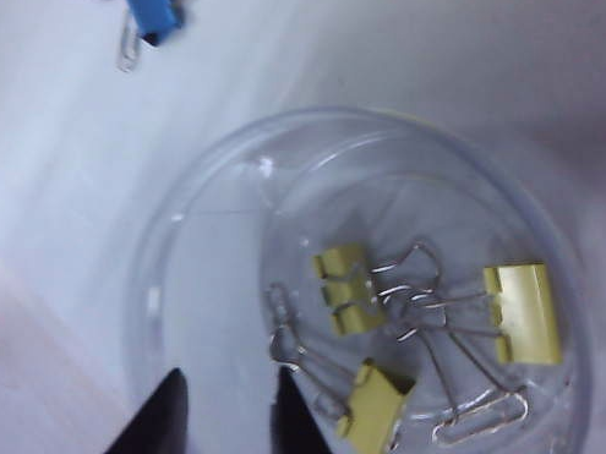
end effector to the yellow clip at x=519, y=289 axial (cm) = 4.9
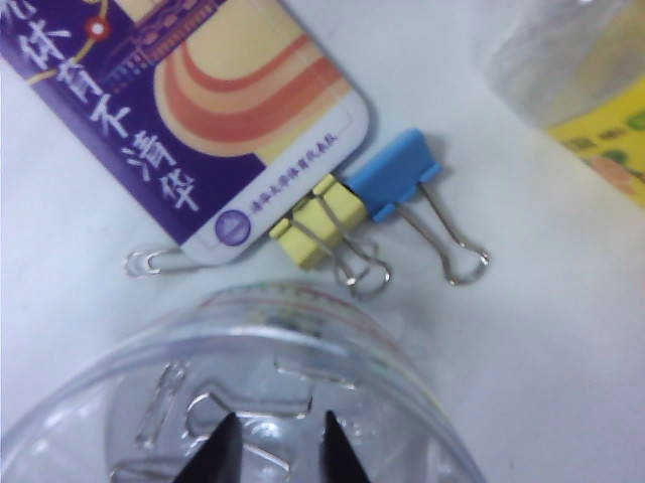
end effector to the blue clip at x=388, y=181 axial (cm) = 6.2
